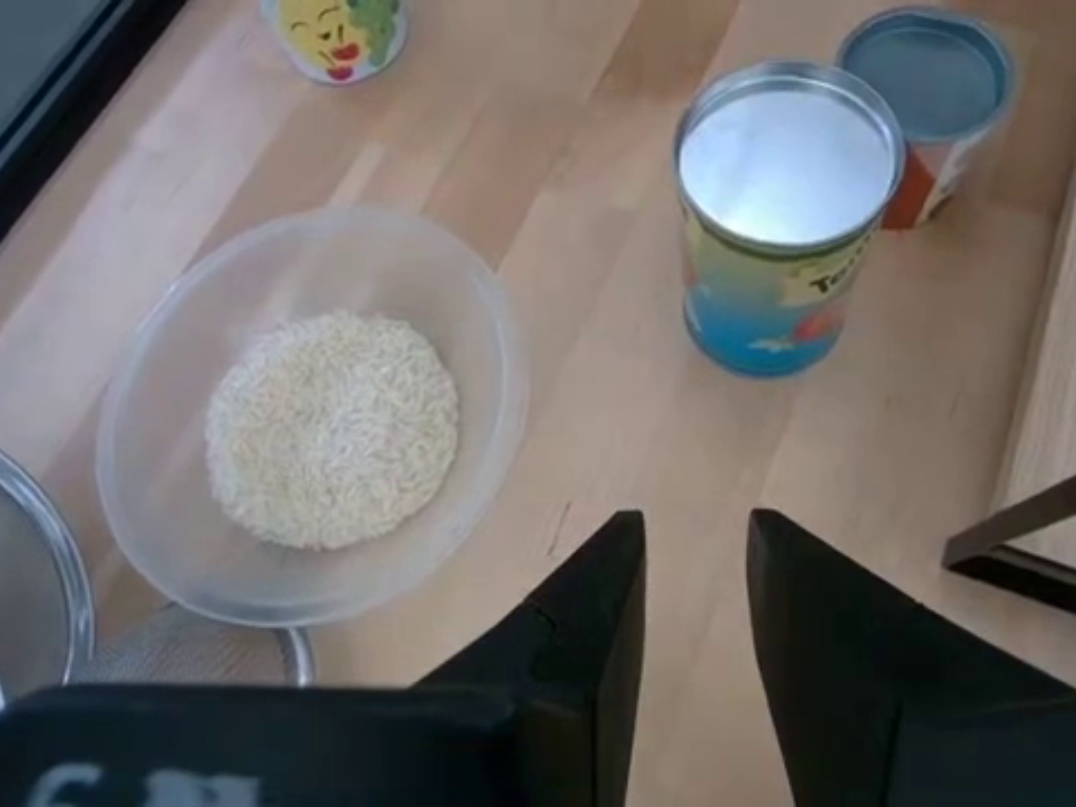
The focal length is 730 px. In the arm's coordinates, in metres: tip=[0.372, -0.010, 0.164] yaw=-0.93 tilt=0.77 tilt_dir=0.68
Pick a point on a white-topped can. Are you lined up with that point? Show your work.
White-topped can: at (787, 214)
Where the gripper would land if lowered vertically: (673, 653)
Error right in the image ≈ 0.034 m
Error up in the image ≈ 0.111 m
Image right, in the arm's axes = (cos(yaw), sin(yaw)) = (cos(-0.93), sin(-0.93)) = (0.598, -0.802)
Image up, in the arm's axes = (-sin(yaw), cos(yaw)) = (0.802, 0.598)
Move = error right × image right + error up × image up = 0.034 × (0.598, -0.802) + 0.111 × (0.802, 0.598) = (0.109, 0.039) m
New position = tip + move = (0.372, -0.010) + (0.109, 0.039) = (0.481, 0.029) m
Length of the move = √(0.109² + 0.039²) = 0.116 m
Lined up (within 0.02 m)? 0.116 ≥ 0.02, so no
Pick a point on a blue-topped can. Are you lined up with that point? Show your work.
Blue-topped can: at (920, 90)
Where the gripper would land if lowered vertically: (673, 653)
Error right in the image ≈ 0.096 m
Error up in the image ≈ 0.194 m
Image right, in the arm's axes = (cos(yaw), sin(yaw)) = (cos(-0.93), sin(-0.93)) = (0.598, -0.802)
Image up, in the arm's axes = (-sin(yaw), cos(yaw)) = (0.802, 0.598)
Move = error right × image right + error up × image up = 0.096 × (0.598, -0.802) + 0.194 × (0.802, 0.598) = (0.213, 0.039) m
New position = tip + move = (0.372, -0.010) + (0.213, 0.039) = (0.585, 0.029) m
Length of the move = √(0.213² + 0.039²) = 0.217 m
Lined up (within 0.02 m)? 0.217 ≥ 0.02, so no
